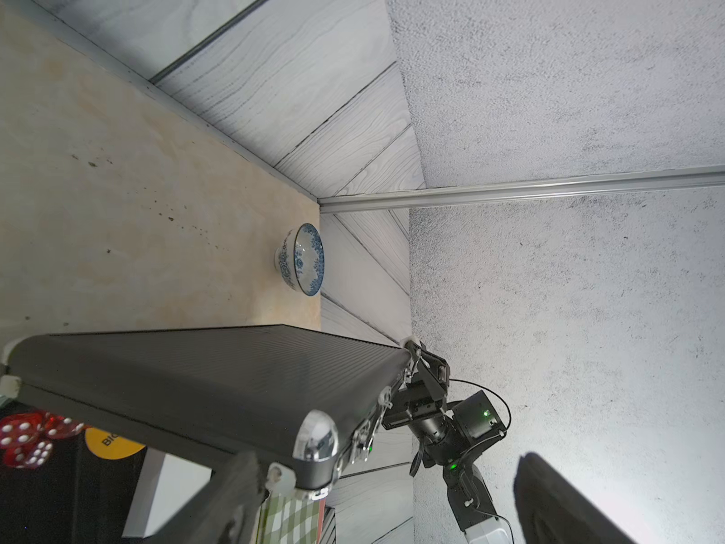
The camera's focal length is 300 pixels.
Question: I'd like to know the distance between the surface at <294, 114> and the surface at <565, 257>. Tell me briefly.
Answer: Somewhere around 60.9 centimetres.

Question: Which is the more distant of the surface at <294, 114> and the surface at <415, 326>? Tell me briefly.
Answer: It's the surface at <415, 326>.

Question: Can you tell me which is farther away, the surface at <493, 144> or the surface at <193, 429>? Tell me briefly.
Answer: The surface at <493, 144>, by depth.

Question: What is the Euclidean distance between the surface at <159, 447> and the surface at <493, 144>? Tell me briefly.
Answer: The distance is about 54.5 centimetres.

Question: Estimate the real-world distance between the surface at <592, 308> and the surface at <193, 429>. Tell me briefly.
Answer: About 75.6 centimetres.

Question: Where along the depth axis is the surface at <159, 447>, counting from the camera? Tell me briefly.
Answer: 14.0 centimetres, roughly.

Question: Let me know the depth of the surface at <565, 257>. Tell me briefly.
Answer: 64.9 centimetres.

